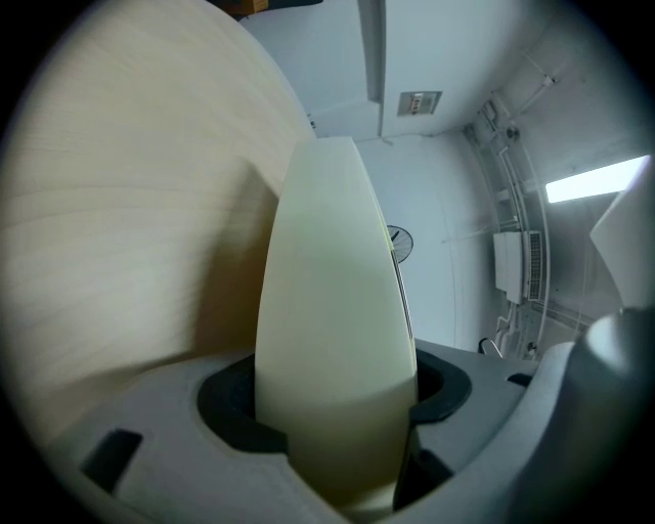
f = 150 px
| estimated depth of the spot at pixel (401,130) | 1.71 m |
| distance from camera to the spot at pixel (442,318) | 2.08 m |
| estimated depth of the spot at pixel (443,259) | 1.99 m |
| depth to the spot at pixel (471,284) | 1.92 m |
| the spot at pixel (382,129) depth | 1.71 m |
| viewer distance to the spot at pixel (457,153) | 1.68 m |
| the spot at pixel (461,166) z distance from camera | 1.70 m |
